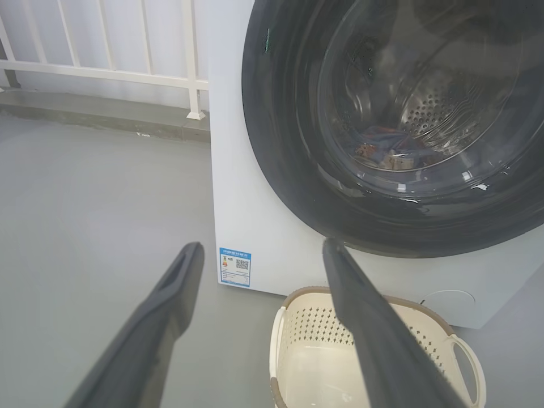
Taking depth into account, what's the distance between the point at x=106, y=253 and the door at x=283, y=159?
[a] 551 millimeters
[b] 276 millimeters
[a]
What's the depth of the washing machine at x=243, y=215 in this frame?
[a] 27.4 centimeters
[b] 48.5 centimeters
[b]
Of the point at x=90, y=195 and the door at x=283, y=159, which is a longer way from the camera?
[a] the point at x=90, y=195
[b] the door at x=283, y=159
[a]
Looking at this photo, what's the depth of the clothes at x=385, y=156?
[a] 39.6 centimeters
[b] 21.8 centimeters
[a]
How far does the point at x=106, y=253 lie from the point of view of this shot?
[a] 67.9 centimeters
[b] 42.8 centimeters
[a]
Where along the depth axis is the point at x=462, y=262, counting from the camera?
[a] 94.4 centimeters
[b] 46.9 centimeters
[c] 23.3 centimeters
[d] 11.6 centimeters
[b]
